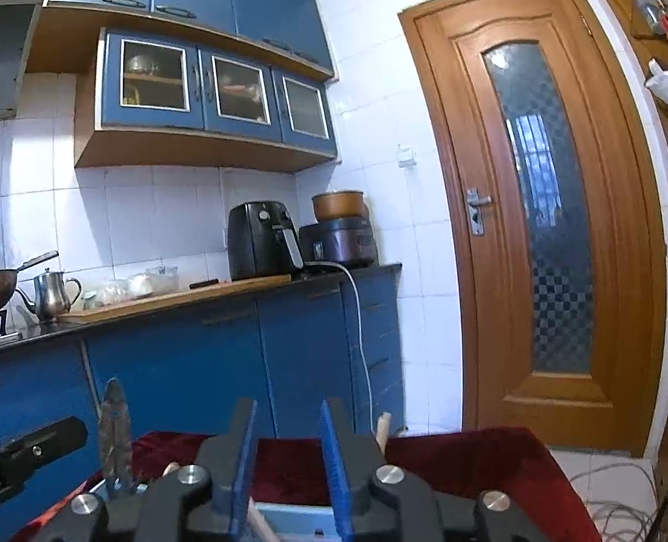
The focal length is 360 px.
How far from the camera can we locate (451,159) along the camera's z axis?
1.343m

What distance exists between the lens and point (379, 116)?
1506mm

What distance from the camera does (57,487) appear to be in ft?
1.502

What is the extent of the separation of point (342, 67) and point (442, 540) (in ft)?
6.107

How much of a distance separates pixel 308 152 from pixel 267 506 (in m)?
1.484

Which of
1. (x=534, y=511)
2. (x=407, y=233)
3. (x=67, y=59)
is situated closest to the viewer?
(x=534, y=511)

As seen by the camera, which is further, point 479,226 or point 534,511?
point 479,226

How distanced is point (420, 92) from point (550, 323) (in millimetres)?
1061

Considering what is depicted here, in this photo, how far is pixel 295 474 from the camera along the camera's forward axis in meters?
0.366

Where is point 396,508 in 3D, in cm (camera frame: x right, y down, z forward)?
(1.6, 5.3, 6.7)

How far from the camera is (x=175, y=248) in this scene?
1280 mm

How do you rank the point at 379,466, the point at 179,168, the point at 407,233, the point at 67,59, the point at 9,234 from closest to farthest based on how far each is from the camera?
the point at 379,466 → the point at 9,234 → the point at 67,59 → the point at 179,168 → the point at 407,233

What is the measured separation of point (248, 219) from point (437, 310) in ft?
2.762

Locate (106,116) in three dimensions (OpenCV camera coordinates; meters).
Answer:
(-0.627, -0.475, 0.809)

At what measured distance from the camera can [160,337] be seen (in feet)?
2.326

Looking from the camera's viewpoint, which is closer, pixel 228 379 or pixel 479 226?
pixel 228 379

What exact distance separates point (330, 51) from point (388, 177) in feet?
2.475

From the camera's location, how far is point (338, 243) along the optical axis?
1.423 metres

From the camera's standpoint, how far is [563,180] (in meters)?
1.091

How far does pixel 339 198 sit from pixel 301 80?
621 millimetres

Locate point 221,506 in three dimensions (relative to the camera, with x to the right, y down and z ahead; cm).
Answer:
(-2.4, 5.2, 6.4)

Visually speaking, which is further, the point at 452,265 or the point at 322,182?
the point at 322,182

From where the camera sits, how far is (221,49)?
1.151 meters
